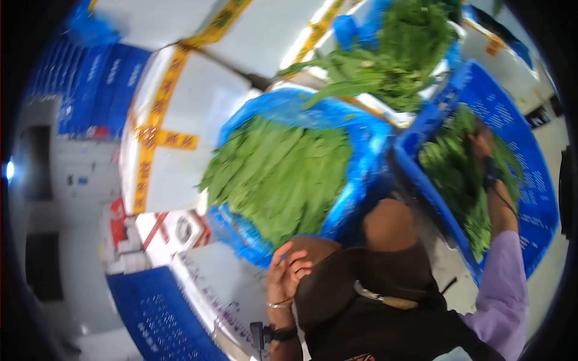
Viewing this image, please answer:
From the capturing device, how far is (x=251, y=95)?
2.058 feet

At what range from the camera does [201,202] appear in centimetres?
77.3

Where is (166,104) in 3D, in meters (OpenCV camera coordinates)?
(-0.373, -0.259, 0.411)

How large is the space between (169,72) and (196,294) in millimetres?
711

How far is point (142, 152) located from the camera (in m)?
0.429

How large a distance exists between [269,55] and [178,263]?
2.753 ft

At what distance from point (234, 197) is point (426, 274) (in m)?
0.645

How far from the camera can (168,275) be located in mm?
593

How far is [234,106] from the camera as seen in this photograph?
2.051 ft

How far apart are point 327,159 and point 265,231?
348mm

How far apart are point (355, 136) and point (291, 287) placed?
42.3cm

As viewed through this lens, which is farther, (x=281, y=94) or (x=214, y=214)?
(x=214, y=214)

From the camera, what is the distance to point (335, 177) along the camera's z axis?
1.739ft

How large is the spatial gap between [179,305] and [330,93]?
36.90 inches

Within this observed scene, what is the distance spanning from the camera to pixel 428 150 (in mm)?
480

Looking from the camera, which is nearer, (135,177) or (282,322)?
(282,322)

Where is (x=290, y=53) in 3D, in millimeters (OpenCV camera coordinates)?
(-3, -506, 537)

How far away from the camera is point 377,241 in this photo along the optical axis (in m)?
0.343

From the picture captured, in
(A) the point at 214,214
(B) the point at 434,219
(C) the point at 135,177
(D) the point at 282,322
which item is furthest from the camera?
(A) the point at 214,214

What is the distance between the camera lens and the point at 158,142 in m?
0.451

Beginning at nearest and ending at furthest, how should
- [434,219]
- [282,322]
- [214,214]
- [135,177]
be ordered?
[282,322] < [135,177] < [434,219] < [214,214]

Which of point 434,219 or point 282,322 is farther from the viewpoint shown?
point 434,219

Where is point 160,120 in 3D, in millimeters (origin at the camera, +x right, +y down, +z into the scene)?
(-395, -215, 421)
